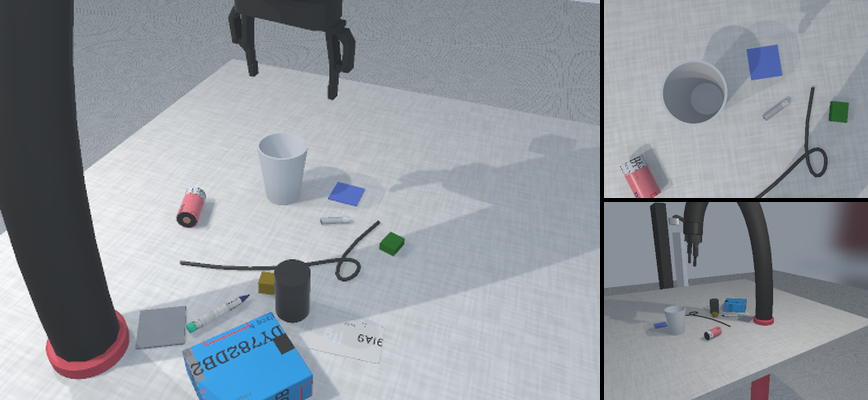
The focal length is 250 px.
the tile at (764, 62) observed depth - 39.4 centimetres
depth at the block at (838, 111) - 37.2 centimetres
3D dist the tile at (764, 62) to the block at (838, 111) - 13.6 centimetres
the battery at (775, 109) depth value - 37.9 centimetres
